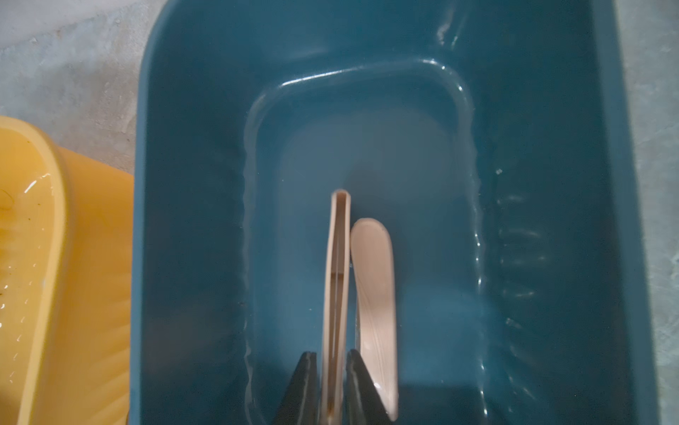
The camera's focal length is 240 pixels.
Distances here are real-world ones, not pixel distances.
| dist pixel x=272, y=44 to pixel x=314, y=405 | 0.15 m |
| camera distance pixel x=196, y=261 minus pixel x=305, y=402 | 0.05 m |
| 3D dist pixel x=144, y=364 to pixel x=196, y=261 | 0.04 m |
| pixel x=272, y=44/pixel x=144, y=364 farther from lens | pixel x=272, y=44 |
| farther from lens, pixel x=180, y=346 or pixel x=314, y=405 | pixel x=180, y=346 |
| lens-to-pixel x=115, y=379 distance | 0.15 m |
